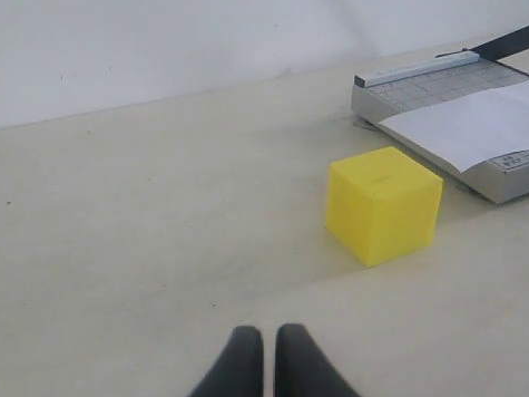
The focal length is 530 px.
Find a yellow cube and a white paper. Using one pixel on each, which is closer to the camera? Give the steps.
Yellow cube: pixel (382, 196), depth ≈ 36.9 cm
White paper: pixel (471, 129), depth ≈ 49.8 cm
Comparison: 36.9 < 49.8
Closer to the camera: yellow cube
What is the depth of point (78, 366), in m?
0.332
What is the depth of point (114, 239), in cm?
43.3
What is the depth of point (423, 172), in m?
0.396
